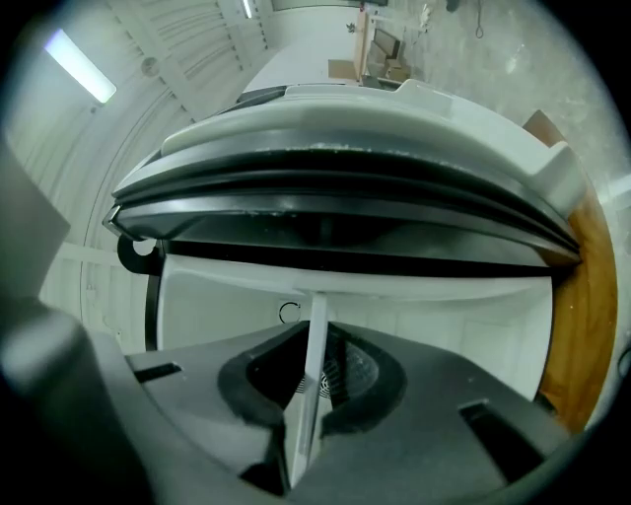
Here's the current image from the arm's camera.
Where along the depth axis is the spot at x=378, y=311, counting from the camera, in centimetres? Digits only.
27.5
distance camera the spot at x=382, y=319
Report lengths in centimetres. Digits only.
27.0
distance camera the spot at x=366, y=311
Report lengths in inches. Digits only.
10.9
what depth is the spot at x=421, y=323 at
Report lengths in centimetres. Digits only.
26.1
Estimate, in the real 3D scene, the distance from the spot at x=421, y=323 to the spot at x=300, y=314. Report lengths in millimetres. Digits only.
260
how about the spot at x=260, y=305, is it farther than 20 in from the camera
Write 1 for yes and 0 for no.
0
